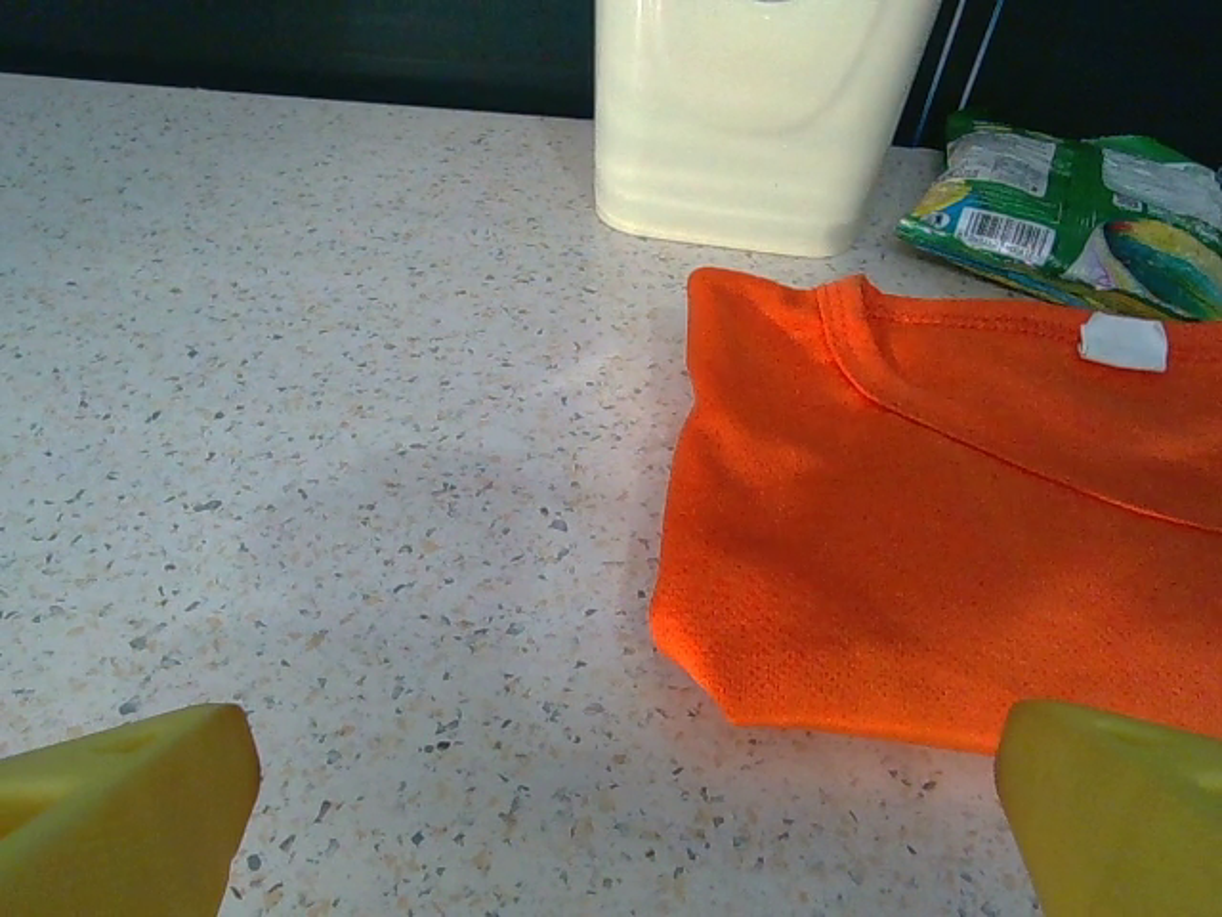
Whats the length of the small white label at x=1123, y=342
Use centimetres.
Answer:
2.6 centimetres
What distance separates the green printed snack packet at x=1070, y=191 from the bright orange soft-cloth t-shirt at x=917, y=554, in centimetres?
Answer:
23.0 centimetres
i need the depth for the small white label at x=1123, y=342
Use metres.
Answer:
0.225 metres
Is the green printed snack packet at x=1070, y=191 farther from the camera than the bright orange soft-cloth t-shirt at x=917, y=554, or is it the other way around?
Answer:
the green printed snack packet
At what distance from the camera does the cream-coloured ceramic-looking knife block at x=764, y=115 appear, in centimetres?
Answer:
26.9 centimetres
